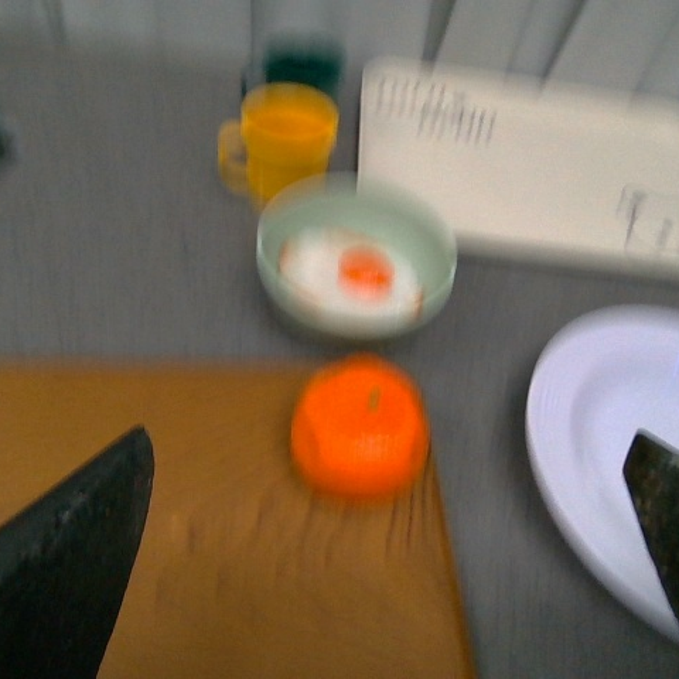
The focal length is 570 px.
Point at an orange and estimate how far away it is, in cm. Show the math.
Location: (361, 429)
Endpoints: (359, 357), (359, 498)
Size in the image = 498 − 357 = 141 px
Physical size ≈ 7.7 cm
Depth = focal length × physical size / size in the image = 570 × 7.7 / 141 = 31.1 cm
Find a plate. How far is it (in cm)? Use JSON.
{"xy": [614, 423], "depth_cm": 37.8}
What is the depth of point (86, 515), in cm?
7.8
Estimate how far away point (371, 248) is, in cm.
42.8
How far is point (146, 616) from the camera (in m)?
0.28
